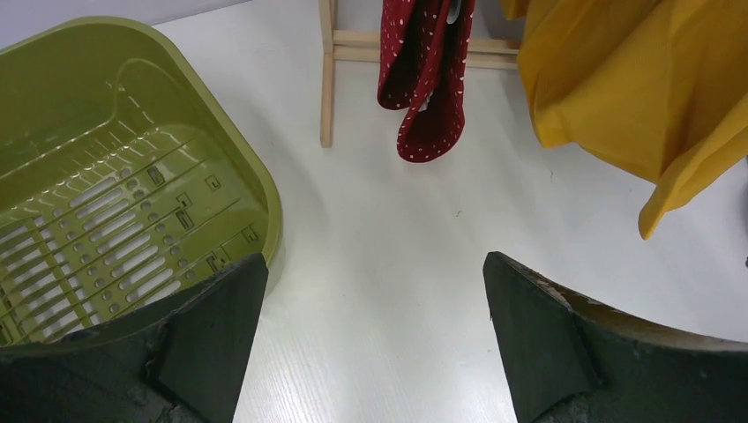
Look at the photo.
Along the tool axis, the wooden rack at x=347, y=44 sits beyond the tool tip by 41.3 cm.
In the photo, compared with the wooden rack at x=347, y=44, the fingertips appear lower.
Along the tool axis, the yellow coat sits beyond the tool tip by 14.2 cm.
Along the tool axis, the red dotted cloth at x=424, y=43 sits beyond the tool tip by 16.4 cm.
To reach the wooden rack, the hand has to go left.
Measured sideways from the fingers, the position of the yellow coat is 16.3 cm right.
